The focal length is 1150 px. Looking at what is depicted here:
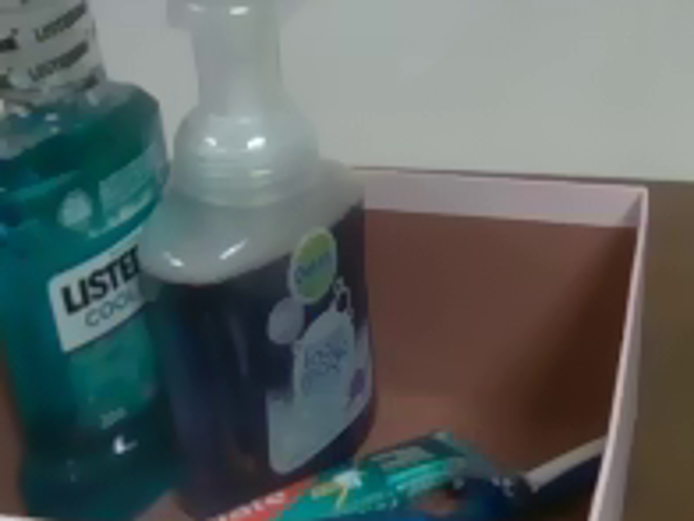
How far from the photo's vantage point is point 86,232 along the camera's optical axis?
0.34 m

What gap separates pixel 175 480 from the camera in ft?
1.28

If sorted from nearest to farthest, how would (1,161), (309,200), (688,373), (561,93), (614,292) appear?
(1,161)
(309,200)
(614,292)
(688,373)
(561,93)

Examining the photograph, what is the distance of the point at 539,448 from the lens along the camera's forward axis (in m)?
0.41

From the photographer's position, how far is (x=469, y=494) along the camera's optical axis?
37.2cm

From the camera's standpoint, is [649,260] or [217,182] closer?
[217,182]

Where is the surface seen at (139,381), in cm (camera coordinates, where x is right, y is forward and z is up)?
(-6.2, 36.6, -3.7)

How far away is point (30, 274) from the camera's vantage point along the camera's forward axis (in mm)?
339

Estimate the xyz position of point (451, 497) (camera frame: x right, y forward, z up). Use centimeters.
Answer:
(3.5, 37.1, -7.7)

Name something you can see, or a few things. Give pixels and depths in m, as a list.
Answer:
- mouthwash [72,267]: 0.343 m

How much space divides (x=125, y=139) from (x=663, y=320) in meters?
0.24

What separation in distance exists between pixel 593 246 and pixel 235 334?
125 millimetres

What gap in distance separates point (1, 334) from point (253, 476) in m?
0.09

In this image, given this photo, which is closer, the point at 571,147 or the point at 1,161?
the point at 1,161

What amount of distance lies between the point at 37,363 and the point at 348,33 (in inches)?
12.90

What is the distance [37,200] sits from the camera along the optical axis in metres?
0.33

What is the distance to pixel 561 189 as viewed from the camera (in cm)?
38.2

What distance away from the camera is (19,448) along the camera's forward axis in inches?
14.76
